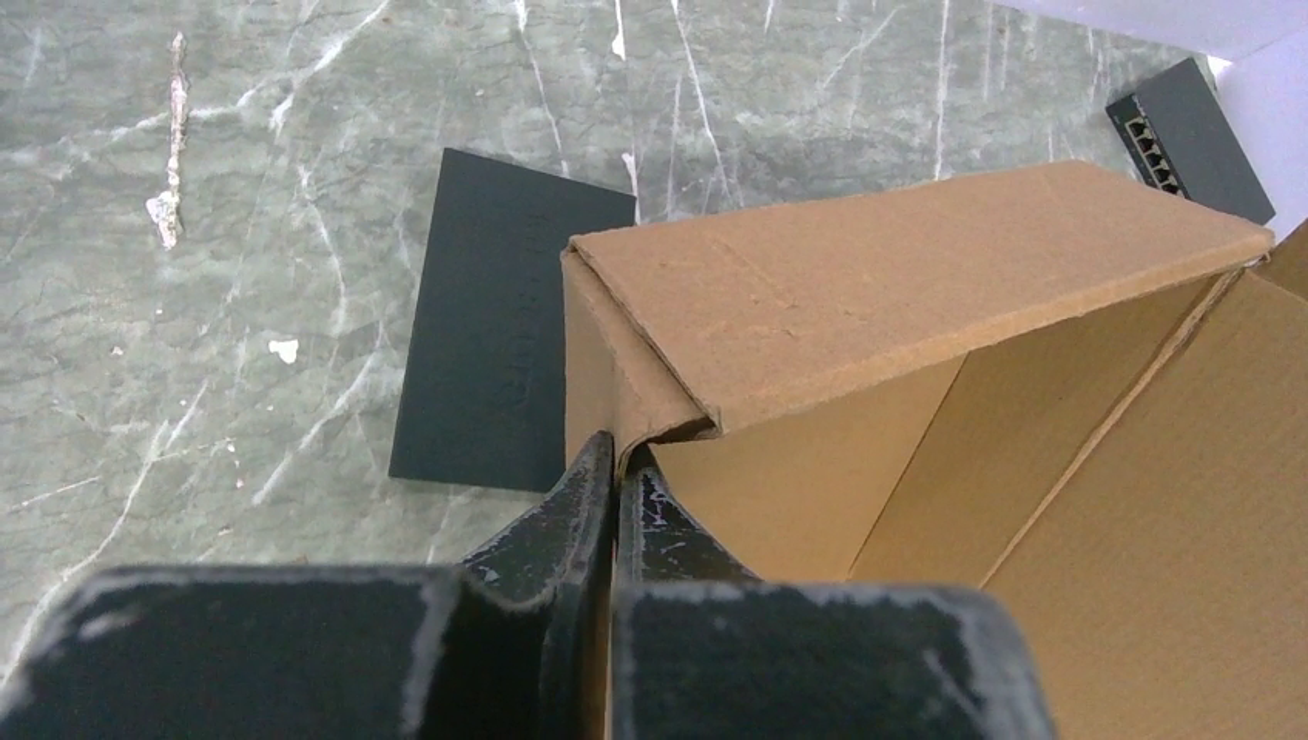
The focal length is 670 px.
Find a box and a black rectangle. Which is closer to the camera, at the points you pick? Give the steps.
Box: pixel (955, 378), depth ≈ 25.7 cm
Black rectangle: pixel (478, 424), depth ≈ 30.6 cm
Comparison: 25.7 < 30.6
Closer to the camera: box
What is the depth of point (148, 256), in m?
0.289
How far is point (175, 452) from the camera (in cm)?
28.1
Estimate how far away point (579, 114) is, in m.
0.377
